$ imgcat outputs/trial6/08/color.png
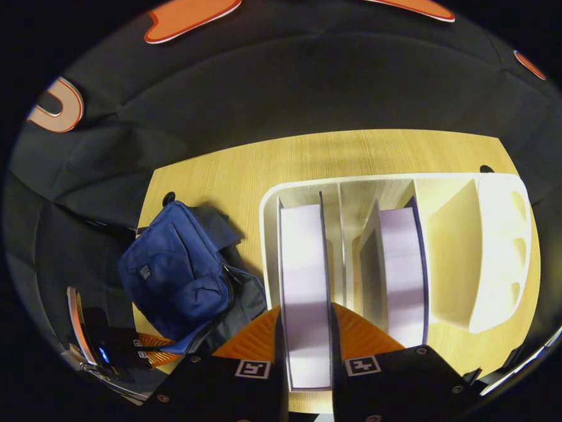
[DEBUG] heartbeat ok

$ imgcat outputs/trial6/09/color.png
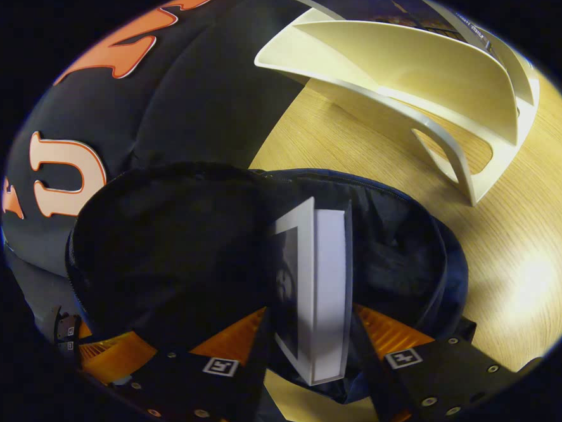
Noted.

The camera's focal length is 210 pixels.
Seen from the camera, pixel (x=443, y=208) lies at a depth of 15.8 cm.
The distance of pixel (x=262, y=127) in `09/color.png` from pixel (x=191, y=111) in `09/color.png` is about 18.4 cm.
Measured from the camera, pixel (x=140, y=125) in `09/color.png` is 31.6 cm away.
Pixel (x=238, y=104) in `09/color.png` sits 39.0 cm from the camera.
